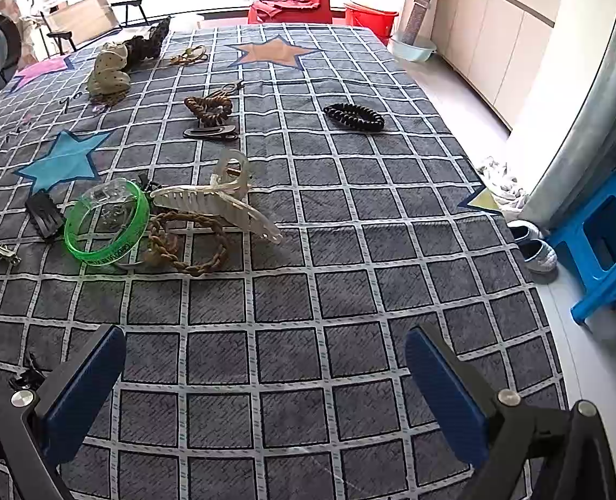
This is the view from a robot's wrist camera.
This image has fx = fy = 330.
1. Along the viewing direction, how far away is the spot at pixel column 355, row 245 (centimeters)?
About 24.4 cm
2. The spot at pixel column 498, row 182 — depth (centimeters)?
About 113.3 cm
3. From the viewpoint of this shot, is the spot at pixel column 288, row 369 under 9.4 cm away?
No
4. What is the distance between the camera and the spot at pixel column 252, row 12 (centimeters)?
About 140.7 cm
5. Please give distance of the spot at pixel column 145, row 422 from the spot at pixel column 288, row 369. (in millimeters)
About 91 mm
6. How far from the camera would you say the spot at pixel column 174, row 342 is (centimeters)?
About 18.9 cm
